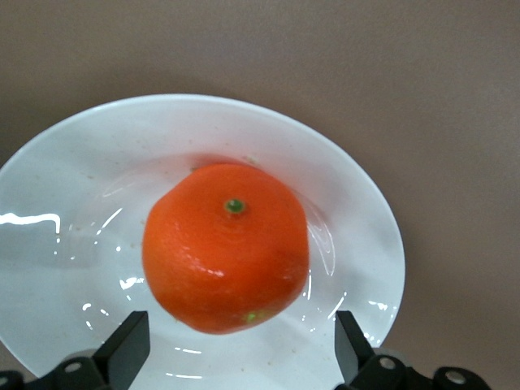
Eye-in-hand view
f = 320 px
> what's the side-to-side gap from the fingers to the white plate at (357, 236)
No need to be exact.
right: 0.06 m
